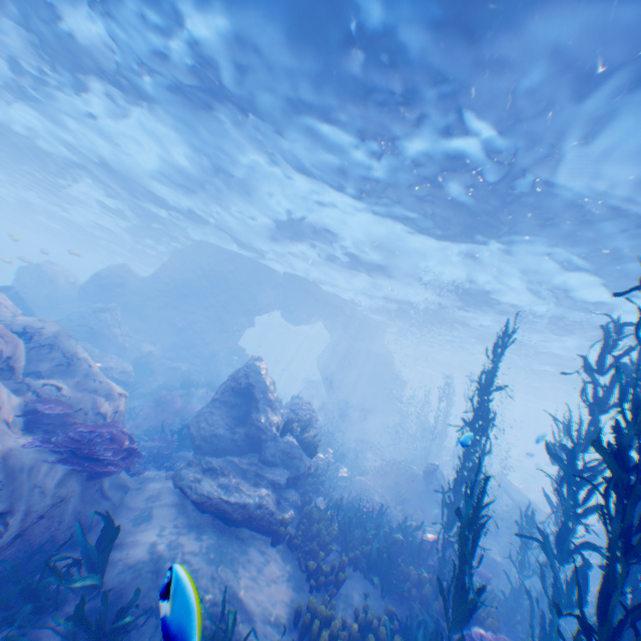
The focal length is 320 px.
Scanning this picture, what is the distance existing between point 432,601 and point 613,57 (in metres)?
12.2

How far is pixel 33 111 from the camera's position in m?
16.0

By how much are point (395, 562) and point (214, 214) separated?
67.8 feet

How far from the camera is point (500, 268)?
53.5 feet

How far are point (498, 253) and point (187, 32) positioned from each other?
1441 centimetres

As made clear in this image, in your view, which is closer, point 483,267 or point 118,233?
point 483,267

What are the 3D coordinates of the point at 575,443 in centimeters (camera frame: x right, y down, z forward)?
(489, 236, 615)

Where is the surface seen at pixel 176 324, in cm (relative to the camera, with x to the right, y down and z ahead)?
(-1166, 28, 2600)

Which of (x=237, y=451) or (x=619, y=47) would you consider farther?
(x=237, y=451)

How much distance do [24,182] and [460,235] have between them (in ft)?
117

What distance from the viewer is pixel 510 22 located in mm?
6605

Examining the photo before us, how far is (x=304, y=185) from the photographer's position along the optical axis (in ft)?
48.2

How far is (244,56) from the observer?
366 inches

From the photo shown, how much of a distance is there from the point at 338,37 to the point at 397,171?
191 inches

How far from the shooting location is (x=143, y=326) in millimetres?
25219

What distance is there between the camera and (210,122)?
41.2 feet

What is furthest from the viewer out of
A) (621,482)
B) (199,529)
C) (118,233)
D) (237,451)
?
(118,233)

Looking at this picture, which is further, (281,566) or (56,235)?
(56,235)

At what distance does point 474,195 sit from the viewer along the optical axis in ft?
38.8

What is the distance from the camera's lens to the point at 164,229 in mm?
28141

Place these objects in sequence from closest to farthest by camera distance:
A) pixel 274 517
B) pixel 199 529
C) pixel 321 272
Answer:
1. pixel 199 529
2. pixel 274 517
3. pixel 321 272

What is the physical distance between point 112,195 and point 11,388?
2113cm

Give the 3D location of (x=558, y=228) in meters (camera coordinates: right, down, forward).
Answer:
(8.98, -3.46, 12.09)
